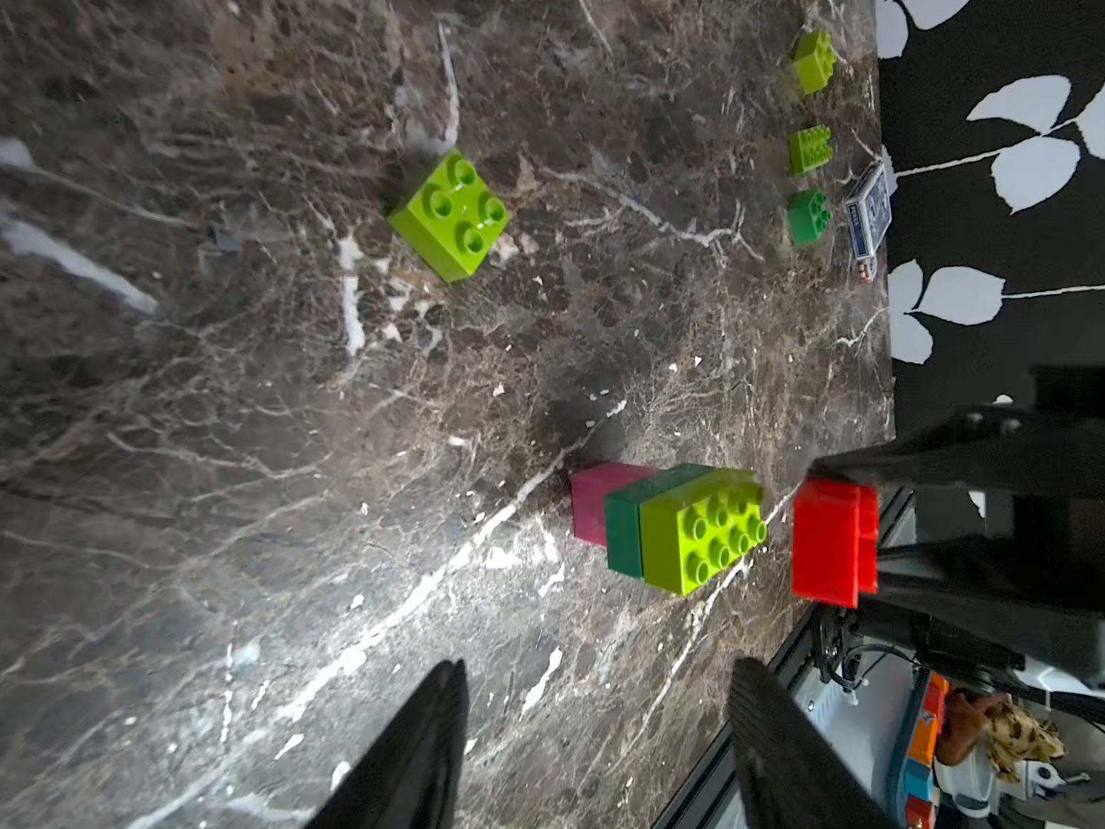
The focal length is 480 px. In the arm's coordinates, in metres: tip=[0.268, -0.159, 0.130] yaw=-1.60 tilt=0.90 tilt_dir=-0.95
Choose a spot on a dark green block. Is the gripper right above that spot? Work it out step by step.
Dark green block: pixel (619, 503)
Going straight down, the gripper lands at: (367, 559)
Gap right in the picture ≈ 0.083 m
Gap up in the picture ≈ 0.015 m
Picture right, in the arm's axes = (cos(yaw), sin(yaw)) = (cos(-1.60), sin(-1.60)) = (-0.029, -1.000)
Picture up, in the arm's axes = (-sin(yaw), cos(yaw)) = (1.000, -0.029)
Move = gap right × picture right + gap up × picture up = 0.083 × (-0.029, -1.000) + 0.015 × (1.000, -0.029) = (0.013, -0.083) m
Goal = tip + move = (0.268, -0.159) + (0.013, -0.083) = (0.281, -0.242) m
Length of the move = √(0.013² + (-0.083)²) = 0.084 m
Lined up (within 0.02 m)? 0.084 ≥ 0.02, so no
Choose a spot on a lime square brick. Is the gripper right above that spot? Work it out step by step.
Lime square brick: pixel (451, 222)
Going straight down, the gripper lands at: (367, 559)
Gap right in the picture ≈ 0.020 m
Gap up in the picture ≈ 0.116 m
Picture right, in the arm's axes = (cos(yaw), sin(yaw)) = (cos(-1.60), sin(-1.60)) = (-0.029, -1.000)
Picture up, in the arm's axes = (-sin(yaw), cos(yaw)) = (1.000, -0.029)
Move = gap right × picture right + gap up × picture up = 0.020 × (-0.029, -1.000) + 0.116 × (1.000, -0.029) = (0.115, -0.023) m
Goal = tip + move = (0.268, -0.159) + (0.115, -0.023) = (0.383, -0.182) m
Length of the move = √(0.115² + (-0.023)²) = 0.117 m
Lined up (within 0.02 m)? 0.117 ≥ 0.02, so no
